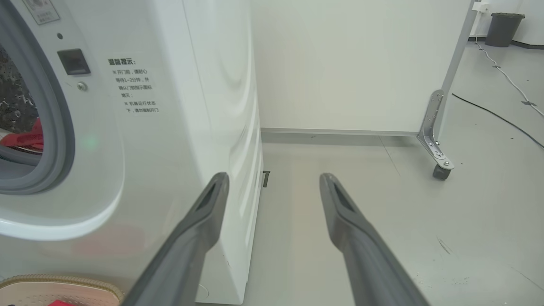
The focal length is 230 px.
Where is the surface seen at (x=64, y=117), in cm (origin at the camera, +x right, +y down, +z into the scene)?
(-20.8, -3.6, 22.6)

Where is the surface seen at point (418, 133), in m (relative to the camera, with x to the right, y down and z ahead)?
(0.506, -0.067, 0.827)

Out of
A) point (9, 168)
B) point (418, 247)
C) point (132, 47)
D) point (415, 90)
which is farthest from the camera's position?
point (415, 90)

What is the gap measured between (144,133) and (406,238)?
0.610 m

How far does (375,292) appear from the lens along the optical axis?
6.4cm

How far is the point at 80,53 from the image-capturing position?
7.58 inches

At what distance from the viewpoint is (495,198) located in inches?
25.76

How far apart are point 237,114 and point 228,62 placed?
3.42 inches

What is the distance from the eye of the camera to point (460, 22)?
0.629m

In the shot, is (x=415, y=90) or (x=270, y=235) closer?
(x=270, y=235)

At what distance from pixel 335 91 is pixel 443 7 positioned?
32.7 cm

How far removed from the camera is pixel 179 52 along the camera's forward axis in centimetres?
19.4

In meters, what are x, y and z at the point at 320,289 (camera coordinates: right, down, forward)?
(0.101, 0.283, 0.464)

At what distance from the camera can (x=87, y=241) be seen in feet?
1.029

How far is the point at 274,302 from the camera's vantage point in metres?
0.444

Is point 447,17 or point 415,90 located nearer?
point 447,17

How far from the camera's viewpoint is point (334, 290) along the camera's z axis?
46.1 cm

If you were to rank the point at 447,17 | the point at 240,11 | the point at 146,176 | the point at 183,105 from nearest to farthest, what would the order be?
the point at 183,105
the point at 146,176
the point at 240,11
the point at 447,17

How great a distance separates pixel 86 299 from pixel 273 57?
28.42 inches

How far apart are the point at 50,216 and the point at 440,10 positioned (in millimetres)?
928

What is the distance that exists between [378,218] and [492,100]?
1.100 meters

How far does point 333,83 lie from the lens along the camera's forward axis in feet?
2.453

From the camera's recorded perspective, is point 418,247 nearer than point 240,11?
No
